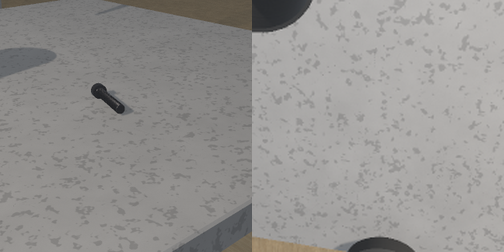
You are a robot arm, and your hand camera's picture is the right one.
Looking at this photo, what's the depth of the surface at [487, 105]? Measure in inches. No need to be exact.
Somewhere near 17 in.
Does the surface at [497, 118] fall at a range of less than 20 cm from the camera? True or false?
false
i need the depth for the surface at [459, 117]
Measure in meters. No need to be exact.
Somewhere near 0.45 m.
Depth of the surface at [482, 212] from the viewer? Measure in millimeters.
Approximately 517 mm.
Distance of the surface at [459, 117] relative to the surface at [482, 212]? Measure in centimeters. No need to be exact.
13 cm or so.
